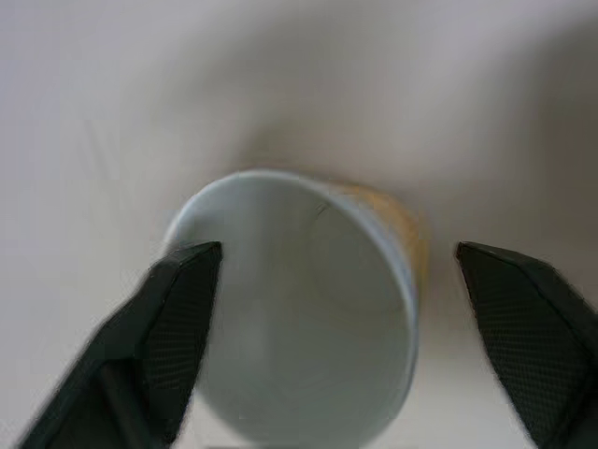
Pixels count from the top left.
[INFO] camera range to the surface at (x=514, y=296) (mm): 77
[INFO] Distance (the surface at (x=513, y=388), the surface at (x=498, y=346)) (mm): 9
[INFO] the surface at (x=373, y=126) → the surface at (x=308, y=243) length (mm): 61
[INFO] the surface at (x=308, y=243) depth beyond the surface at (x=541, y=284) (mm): 71
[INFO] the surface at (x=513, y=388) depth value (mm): 77
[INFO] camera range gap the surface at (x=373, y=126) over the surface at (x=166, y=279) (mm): 89
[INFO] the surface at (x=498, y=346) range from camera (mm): 83
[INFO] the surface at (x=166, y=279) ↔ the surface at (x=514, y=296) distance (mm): 71
